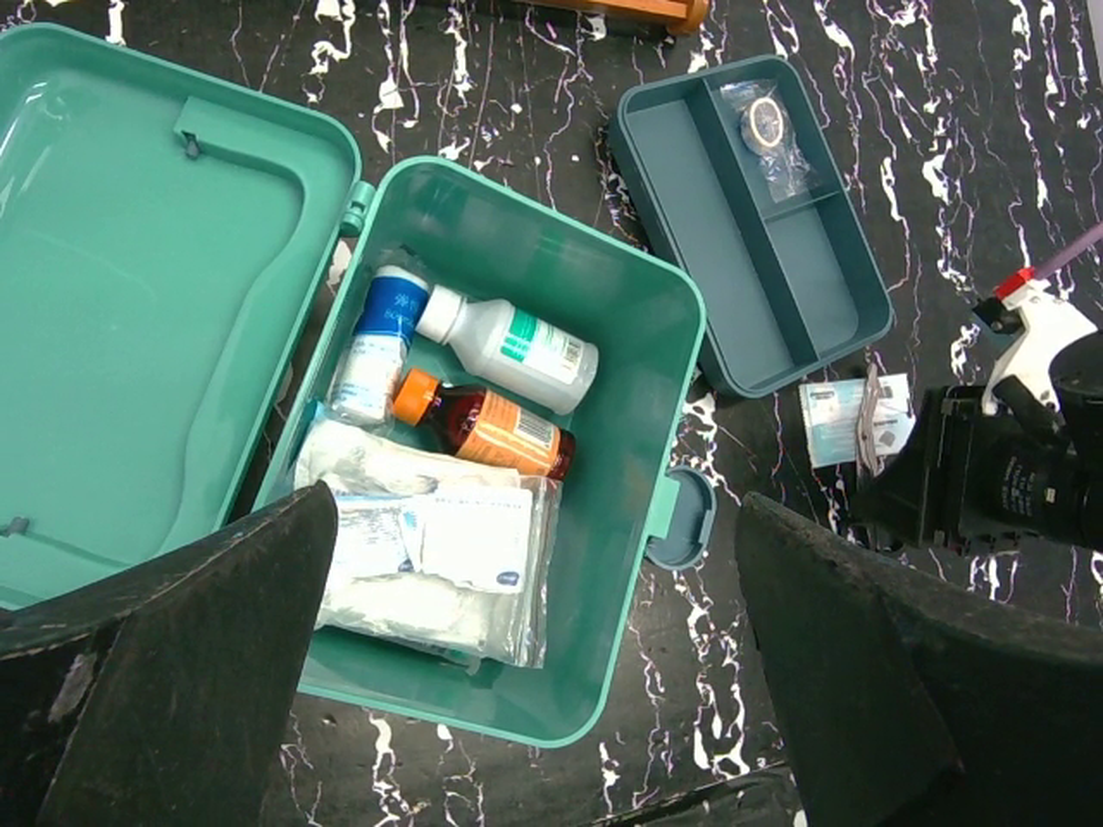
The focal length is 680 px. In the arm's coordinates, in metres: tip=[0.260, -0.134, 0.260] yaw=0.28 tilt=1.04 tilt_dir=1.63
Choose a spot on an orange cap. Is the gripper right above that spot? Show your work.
Orange cap: at (416, 395)
Where the gripper would land: (404, 505)
Offset right in the image ≈ 0.010 m
Offset up in the image ≈ 0.057 m
Image right, in the arm's axes = (cos(yaw), sin(yaw)) = (cos(0.28), sin(0.28)) = (0.961, 0.276)
Image up, in the arm's axes = (-sin(yaw), cos(yaw)) = (-0.276, 0.961)
Move = offset right × image right + offset up × image up = 0.010 × (0.961, 0.276) + 0.057 × (-0.276, 0.961) = (-0.006, 0.058) m
Goal = tip + move = (0.260, -0.134) + (-0.006, 0.058) = (0.254, -0.076) m
Length of the move = √((-0.006)² + 0.058²) = 0.058 m
Lined up (within 0.02 m)? 0.058 ≥ 0.02, so no
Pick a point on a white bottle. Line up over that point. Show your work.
White bottle: at (504, 345)
Where the gripper would land: (404, 505)
Offset right in the image ≈ 0.055 m
Offset up in the image ≈ 0.086 m
Image right, in the arm's axes = (cos(yaw), sin(yaw)) = (cos(0.28), sin(0.28)) = (0.961, 0.276)
Image up, in the arm's axes = (-sin(yaw), cos(yaw)) = (-0.276, 0.961)
Move = offset right × image right + offset up × image up = 0.055 × (0.961, 0.276) + 0.086 × (-0.276, 0.961) = (0.029, 0.098) m
Goal = tip + move = (0.260, -0.134) + (0.029, 0.098) = (0.289, -0.036) m
Length of the move = √(0.029² + 0.098²) = 0.102 m
Lined up already (within 0.02 m)? 0.102 ≥ 0.02, so no
